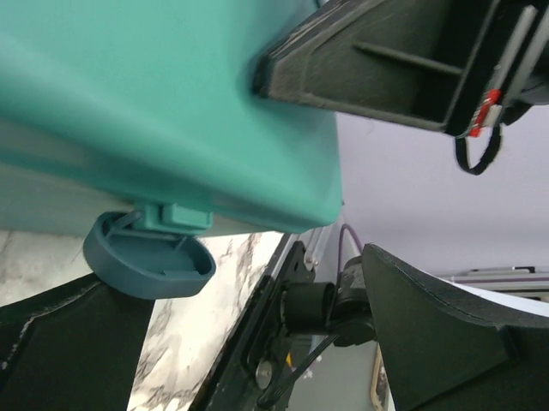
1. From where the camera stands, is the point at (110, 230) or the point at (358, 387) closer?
the point at (110, 230)
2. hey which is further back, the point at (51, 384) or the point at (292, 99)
the point at (292, 99)
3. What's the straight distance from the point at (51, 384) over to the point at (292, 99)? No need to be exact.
around 11 centimetres
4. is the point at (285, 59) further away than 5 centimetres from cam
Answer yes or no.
yes
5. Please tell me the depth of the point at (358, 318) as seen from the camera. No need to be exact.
around 33 centimetres
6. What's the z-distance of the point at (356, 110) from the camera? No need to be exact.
around 13 centimetres
